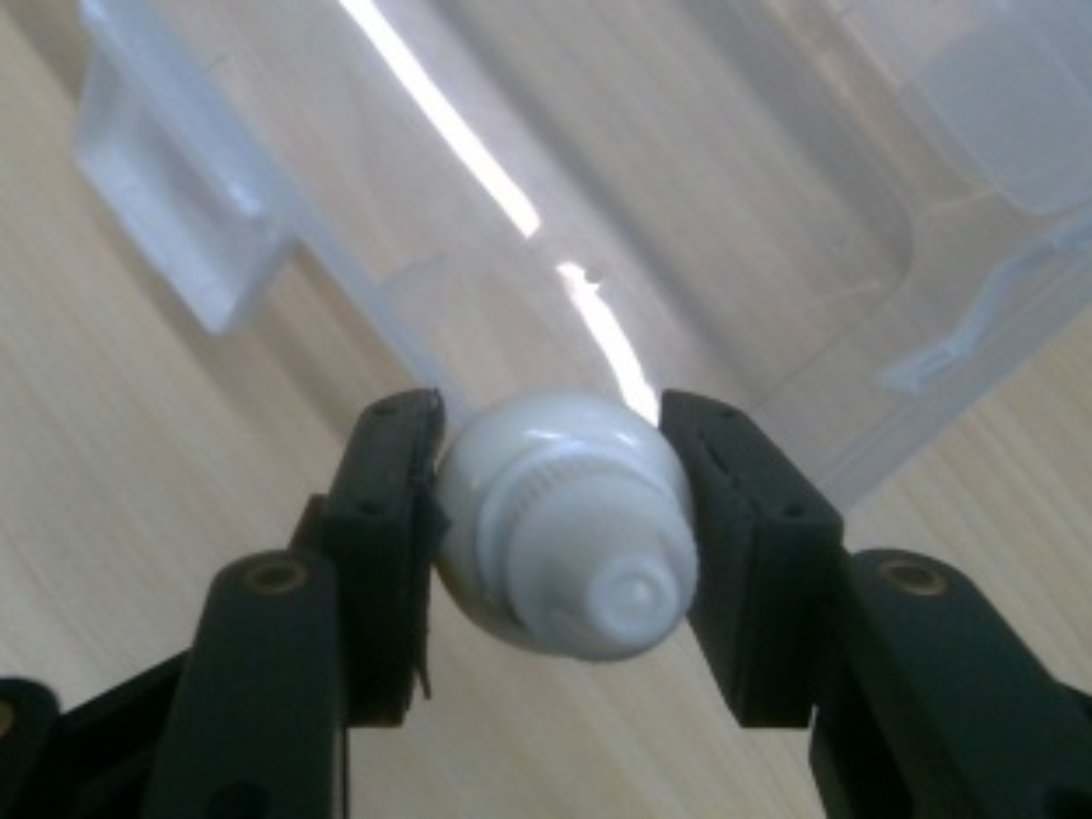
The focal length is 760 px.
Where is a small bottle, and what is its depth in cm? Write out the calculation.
Location: (561, 488)
Opposite edges: (453, 526), (691, 526)
Size in pixels = 691 - 453 = 238 px
Real size ≈ 2.6 cm
Depth = focal length * real size / size in pixels = 760 * 2.6 / 238 = 8.3 cm
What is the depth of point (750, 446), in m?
0.089
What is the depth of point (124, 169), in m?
0.207
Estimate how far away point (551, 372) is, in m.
0.265
